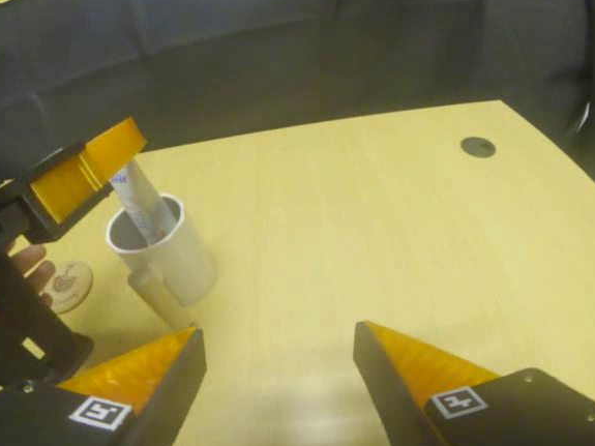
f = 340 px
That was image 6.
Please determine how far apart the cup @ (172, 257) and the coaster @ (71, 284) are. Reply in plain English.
Around 20.1 cm.
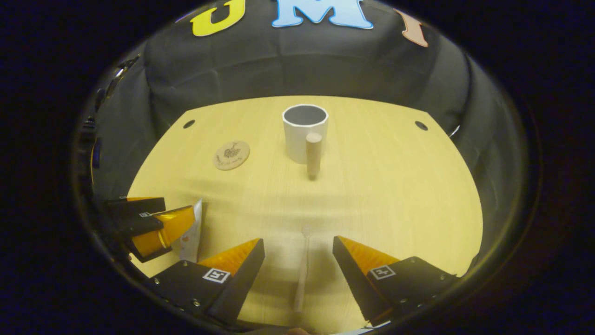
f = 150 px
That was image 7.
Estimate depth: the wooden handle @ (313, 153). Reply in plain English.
It's roughly 21.7 cm from the lens.
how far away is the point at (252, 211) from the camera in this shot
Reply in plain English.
Roughly 24.1 cm.
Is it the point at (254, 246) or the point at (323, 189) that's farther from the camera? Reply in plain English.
I think the point at (323, 189).
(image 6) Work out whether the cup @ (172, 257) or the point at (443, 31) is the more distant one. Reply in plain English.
The point at (443, 31) is the farther one.
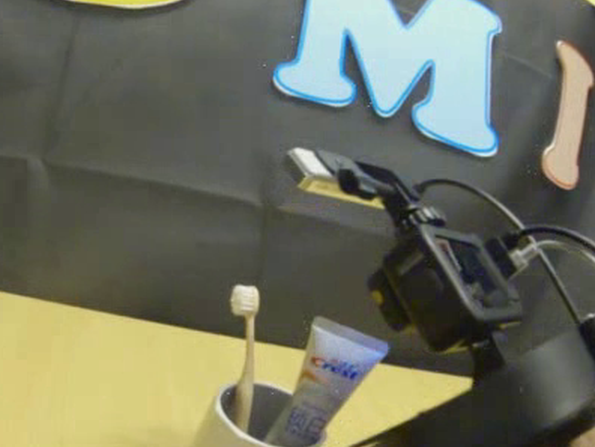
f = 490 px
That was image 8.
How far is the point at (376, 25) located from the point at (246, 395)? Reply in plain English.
Close to 74.4 cm.
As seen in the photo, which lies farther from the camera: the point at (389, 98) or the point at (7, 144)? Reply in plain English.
The point at (389, 98), it's more distant.
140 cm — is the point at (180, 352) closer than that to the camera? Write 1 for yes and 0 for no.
1
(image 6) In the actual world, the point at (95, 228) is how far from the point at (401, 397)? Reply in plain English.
Roughly 46.4 cm.
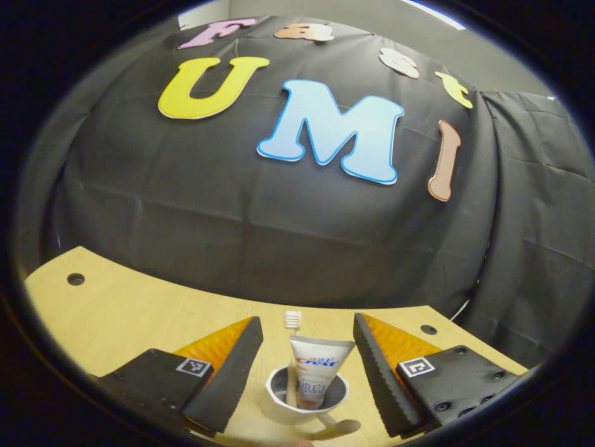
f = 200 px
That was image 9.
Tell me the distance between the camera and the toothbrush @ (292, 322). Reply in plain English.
I'd say 17.0 cm.
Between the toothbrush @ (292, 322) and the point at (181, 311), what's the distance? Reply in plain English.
Somewhere around 30.1 cm.
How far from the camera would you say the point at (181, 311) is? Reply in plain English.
Looks like 32.6 cm.
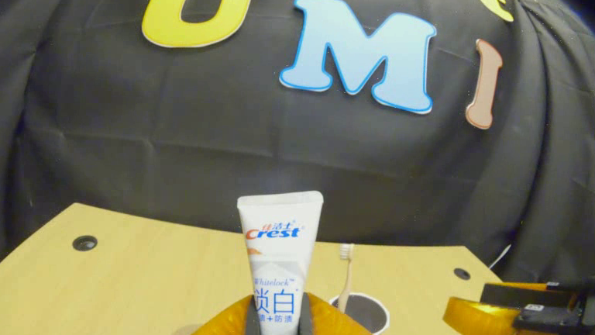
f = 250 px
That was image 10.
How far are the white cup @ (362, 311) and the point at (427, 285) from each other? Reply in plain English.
28.8 cm or so.
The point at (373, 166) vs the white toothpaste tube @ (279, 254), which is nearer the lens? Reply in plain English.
The white toothpaste tube @ (279, 254), it seems.
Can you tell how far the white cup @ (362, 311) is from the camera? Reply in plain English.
Around 25.6 cm.
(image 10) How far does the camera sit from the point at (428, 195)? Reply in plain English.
Looks like 69.1 cm.
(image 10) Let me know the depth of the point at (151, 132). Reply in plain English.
57.9 cm, roughly.
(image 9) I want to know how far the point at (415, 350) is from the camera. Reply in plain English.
Looks like 6.7 cm.
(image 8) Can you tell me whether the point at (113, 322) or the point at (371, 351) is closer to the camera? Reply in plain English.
Closer: the point at (371, 351)
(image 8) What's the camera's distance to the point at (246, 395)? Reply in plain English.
It's 32.9 cm away.
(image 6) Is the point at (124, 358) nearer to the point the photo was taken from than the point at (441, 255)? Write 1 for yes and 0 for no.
1
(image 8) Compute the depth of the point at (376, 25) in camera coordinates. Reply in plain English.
80.4 cm or so.
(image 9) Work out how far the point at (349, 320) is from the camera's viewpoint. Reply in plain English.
Looks like 42.5 cm.
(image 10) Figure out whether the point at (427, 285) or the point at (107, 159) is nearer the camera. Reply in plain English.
That would be the point at (427, 285).
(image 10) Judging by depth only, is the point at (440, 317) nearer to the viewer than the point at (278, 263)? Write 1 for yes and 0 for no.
0
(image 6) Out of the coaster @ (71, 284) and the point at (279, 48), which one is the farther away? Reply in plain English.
The point at (279, 48) is the farther one.
